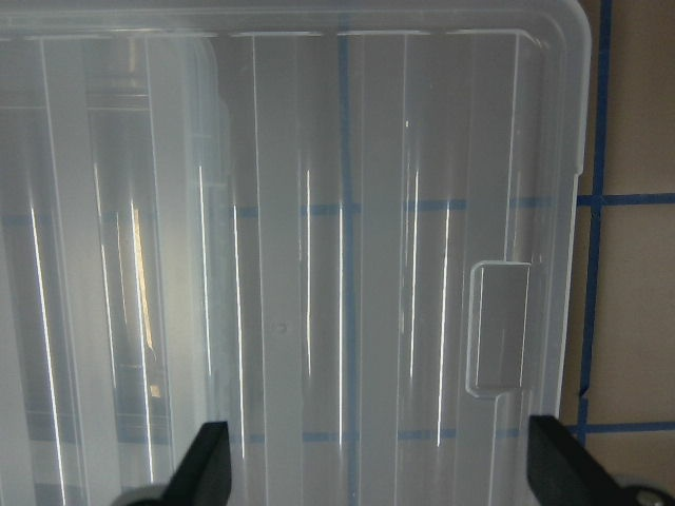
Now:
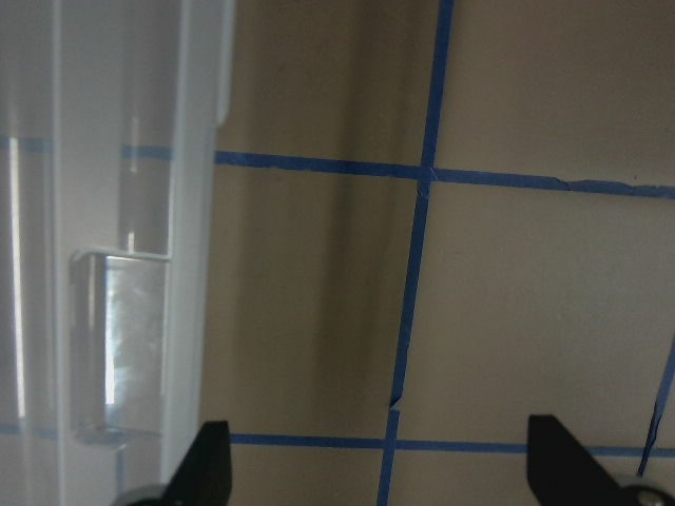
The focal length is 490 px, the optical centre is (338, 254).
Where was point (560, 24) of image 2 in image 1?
out of view
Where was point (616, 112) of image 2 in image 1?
out of view
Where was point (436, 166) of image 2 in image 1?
[604, 193]
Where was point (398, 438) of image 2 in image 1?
[587, 423]
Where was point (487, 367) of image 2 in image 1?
[660, 354]
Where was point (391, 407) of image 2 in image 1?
[581, 396]
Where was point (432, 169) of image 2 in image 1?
[602, 196]
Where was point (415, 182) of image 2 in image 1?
[589, 208]
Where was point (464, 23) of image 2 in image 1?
[619, 84]
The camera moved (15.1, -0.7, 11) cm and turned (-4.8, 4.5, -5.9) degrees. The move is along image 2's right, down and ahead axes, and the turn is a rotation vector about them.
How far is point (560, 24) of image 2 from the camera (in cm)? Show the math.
Match in image 1: out of view, so can't triangulate
Estimated depth: about 34.8 cm
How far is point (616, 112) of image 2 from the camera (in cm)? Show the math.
Match in image 1: out of view, so can't triangulate
Estimated depth: about 36.8 cm
